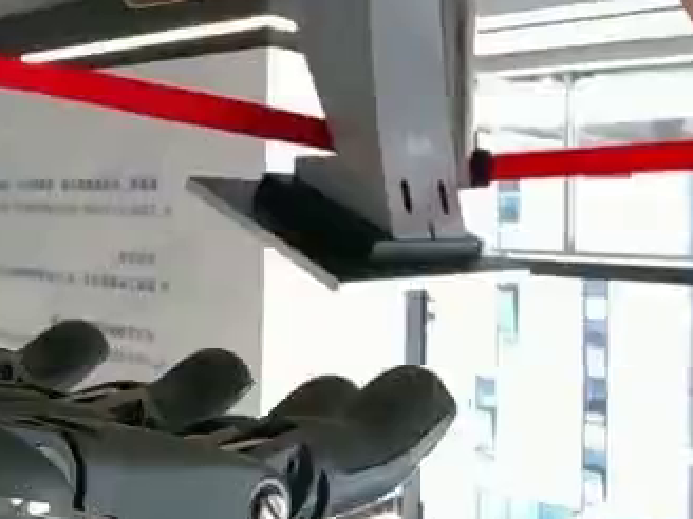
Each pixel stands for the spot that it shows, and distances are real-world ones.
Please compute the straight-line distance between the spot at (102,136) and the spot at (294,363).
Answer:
1.22 m
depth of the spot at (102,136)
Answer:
3.65 m
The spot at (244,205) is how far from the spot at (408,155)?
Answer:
0.25 m
